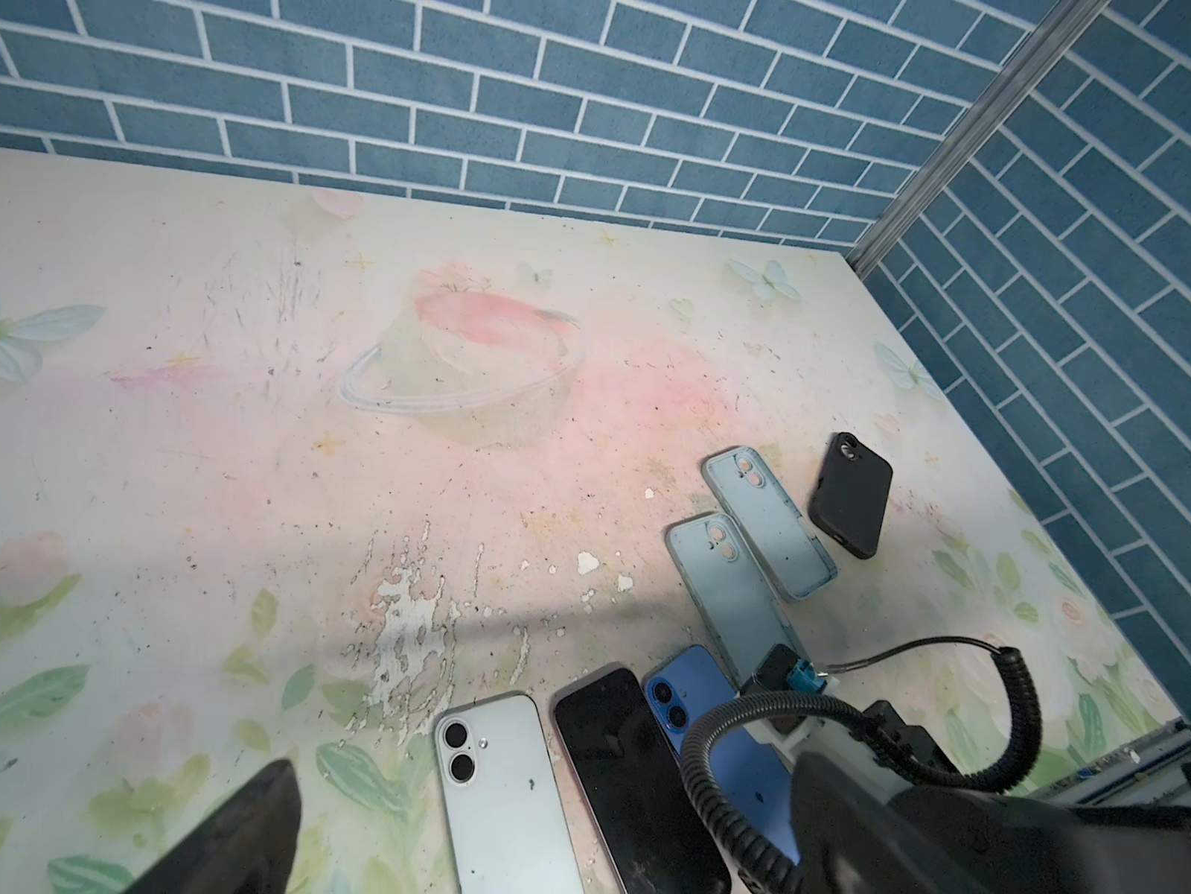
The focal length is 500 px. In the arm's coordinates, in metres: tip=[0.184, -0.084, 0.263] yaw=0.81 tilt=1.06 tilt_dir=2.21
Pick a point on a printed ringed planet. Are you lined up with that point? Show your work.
Printed ringed planet: pixel (465, 363)
Going straight down, the gripper lands at: (413, 820)
Gap right in the image ≈ 0.004 m
Gap up in the image ≈ 0.356 m
Image right, in the arm's axes = (cos(yaw), sin(yaw)) = (cos(0.81), sin(0.81)) = (0.689, 0.724)
Image up, in the arm's axes = (-sin(yaw), cos(yaw)) = (-0.724, 0.689)
Move = gap right × image right + gap up × image up = 0.004 × (0.689, 0.724) + 0.356 × (-0.724, 0.689) = (-0.255, 0.248) m
Target = tip + move = (0.184, -0.084) + (-0.255, 0.248) = (-0.071, 0.164) m
Length of the move = √((-0.255)² + 0.248²) = 0.356 m
Lined up (within 0.02 m)? 0.356 ≥ 0.02, so no
